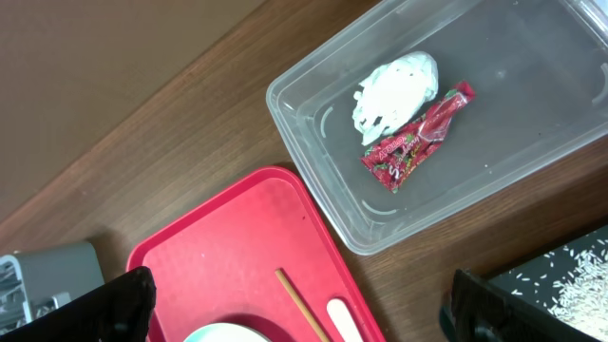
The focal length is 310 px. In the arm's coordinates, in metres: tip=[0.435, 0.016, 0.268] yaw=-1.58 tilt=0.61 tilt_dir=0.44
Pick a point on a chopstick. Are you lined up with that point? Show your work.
Chopstick: pixel (279, 274)
Going straight down, the gripper lands at: (370, 226)
Offset right in the image ~ -0.111 m
Offset up in the image ~ -0.062 m
Image right, in the arm's axes = (cos(yaw), sin(yaw)) = (cos(-1.58), sin(-1.58)) = (-0.009, -1.000)
Image up, in the arm's axes = (-sin(yaw), cos(yaw)) = (1.000, -0.009)
Move = offset right * image right + offset up * image up = -0.111 * (-0.009, -1.000) + (-0.062) * (1.000, -0.009) = (-0.061, 0.112) m
Goal = tip + move = (0.435, 0.016) + (-0.061, 0.112) = (0.374, 0.128) m
Distance to move = sqrt((-0.061)**2 + 0.112**2) = 0.128 m
Lined up (within 0.02 m)? 0.128 >= 0.02, so no
